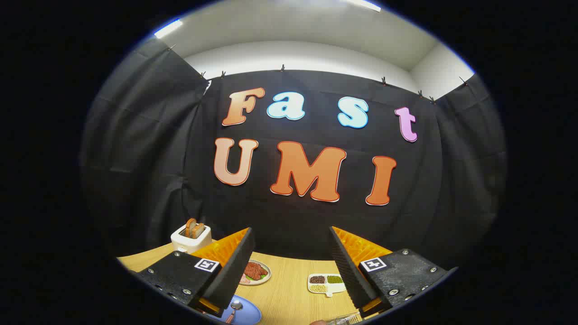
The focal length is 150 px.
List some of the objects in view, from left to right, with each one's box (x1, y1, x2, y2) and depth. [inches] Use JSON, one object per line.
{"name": "bread slice", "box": [190, 223, 204, 239], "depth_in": 16.5}
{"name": "orange letter", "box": [214, 138, 258, 186], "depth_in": 33.9}
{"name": "orange letter", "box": [222, 88, 265, 126], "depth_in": 34.0}
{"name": "plate of meat", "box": [240, 260, 271, 286], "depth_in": 17.0}
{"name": "blue letter", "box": [267, 92, 305, 120], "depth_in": 31.8}
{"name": "orange letter", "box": [270, 141, 346, 202], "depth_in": 29.8}
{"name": "blue letter", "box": [337, 97, 368, 129], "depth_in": 29.6}
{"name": "orange letter", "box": [365, 156, 396, 205], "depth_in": 27.9}
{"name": "purple letter", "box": [395, 107, 417, 142], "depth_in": 27.6}

